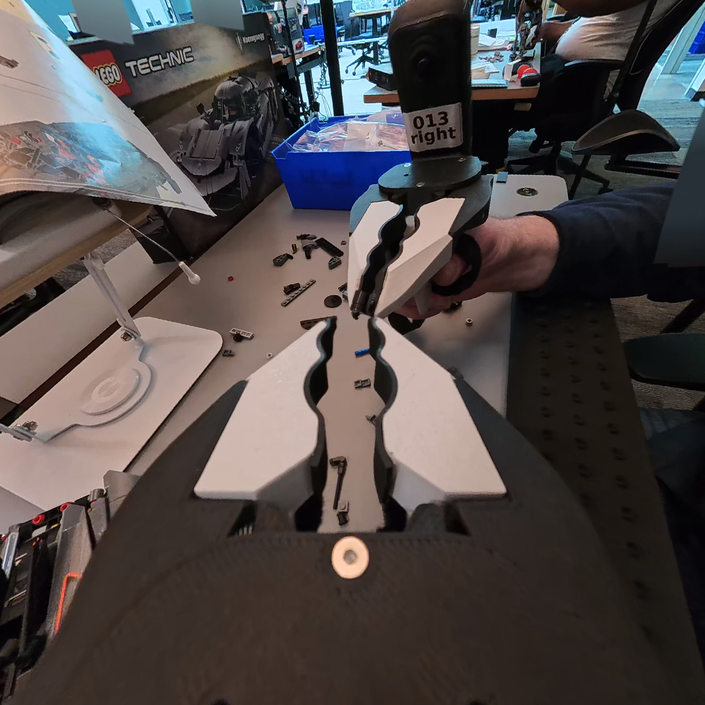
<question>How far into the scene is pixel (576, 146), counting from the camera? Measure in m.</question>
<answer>Estimated at 0.457 m.</answer>
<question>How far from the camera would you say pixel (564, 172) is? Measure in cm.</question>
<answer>It's 198.2 cm away.</answer>
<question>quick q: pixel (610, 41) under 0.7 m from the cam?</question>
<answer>no</answer>
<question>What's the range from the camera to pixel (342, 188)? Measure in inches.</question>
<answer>That's 21.0 in.</answer>
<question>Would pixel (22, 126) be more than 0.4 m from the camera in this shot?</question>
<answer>no</answer>
